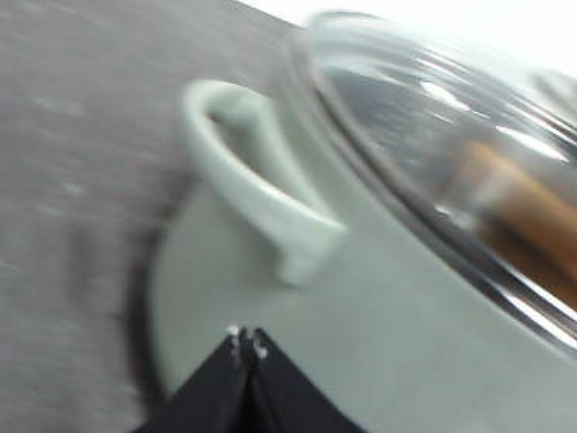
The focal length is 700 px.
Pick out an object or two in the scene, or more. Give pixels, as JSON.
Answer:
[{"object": "corn", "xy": [554, 238]}]

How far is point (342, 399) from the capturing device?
0.200 meters

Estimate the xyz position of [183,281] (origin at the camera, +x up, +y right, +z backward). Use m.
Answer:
(-0.024, -0.039, -0.257)

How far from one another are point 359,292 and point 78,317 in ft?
0.478

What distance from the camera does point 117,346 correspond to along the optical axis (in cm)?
29.0

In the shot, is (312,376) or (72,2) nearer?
(312,376)

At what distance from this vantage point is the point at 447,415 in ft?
0.616

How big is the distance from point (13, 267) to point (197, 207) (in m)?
0.092

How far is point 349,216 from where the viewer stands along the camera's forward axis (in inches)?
7.75

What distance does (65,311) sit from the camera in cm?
29.1

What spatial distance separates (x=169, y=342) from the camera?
0.255 metres

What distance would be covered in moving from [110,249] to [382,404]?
184mm

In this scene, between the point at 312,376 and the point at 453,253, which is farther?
the point at 312,376

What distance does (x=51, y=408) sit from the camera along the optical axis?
251 millimetres

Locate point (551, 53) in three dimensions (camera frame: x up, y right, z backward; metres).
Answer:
(0.205, 0.330, -0.910)

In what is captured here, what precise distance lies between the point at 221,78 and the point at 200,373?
0.488 metres

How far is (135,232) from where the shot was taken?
0.358 m

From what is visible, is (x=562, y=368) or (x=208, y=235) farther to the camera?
(x=208, y=235)
